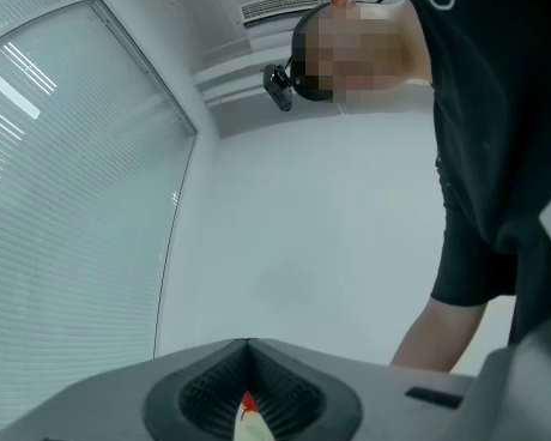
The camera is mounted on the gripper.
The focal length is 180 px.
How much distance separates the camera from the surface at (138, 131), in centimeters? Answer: Its depth is about 70 cm.
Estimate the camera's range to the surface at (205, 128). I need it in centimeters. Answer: 134 cm.
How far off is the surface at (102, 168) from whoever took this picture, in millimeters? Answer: About 504 mm from the camera.
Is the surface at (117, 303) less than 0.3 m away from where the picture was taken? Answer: no
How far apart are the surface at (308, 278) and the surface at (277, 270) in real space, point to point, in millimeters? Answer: Around 170 mm.
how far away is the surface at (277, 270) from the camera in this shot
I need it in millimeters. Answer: About 947 mm from the camera.
